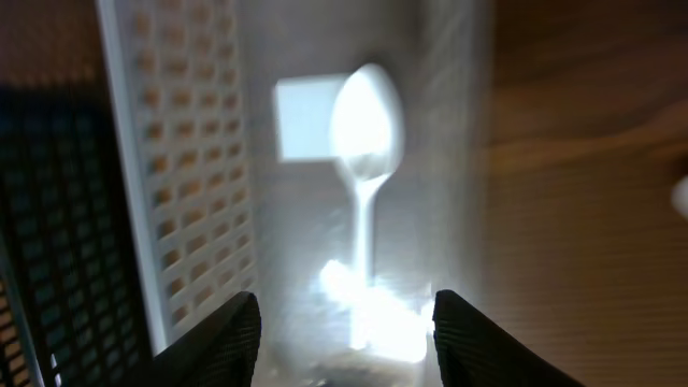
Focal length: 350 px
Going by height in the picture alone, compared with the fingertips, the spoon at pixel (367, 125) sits higher.
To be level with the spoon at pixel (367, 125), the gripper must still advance 5in.
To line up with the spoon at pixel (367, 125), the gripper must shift right.
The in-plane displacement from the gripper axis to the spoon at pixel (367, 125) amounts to 1in right and 1in up.
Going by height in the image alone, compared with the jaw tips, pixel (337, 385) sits lower.
